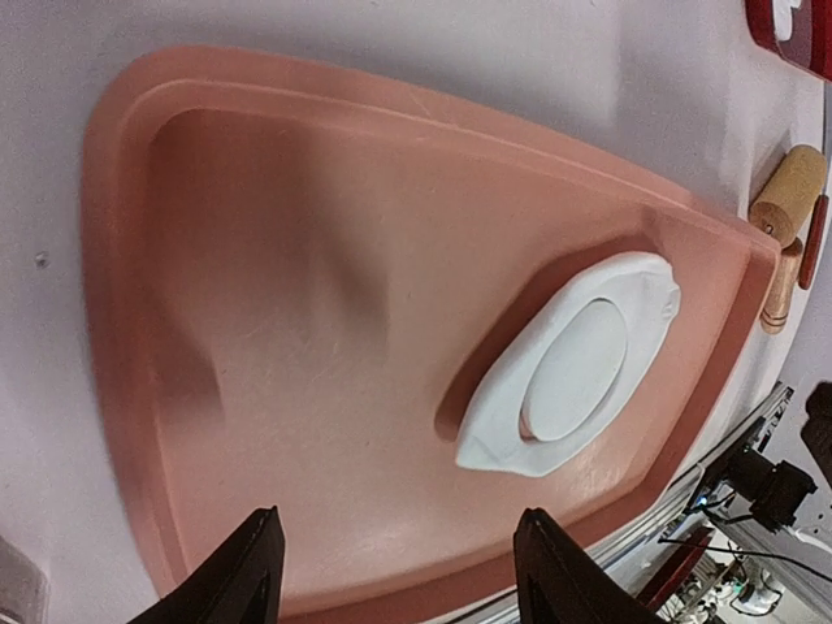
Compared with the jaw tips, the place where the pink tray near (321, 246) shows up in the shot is higher.
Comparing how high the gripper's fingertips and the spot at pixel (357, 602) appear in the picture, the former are higher.
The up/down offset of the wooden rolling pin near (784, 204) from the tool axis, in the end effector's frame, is 5 centimeters up.
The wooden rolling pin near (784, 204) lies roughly 31 centimeters from the fingertips.
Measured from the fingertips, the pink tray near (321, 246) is 7 centimeters away.
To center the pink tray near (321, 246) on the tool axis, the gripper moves 2 centimeters left and 5 centimeters up.
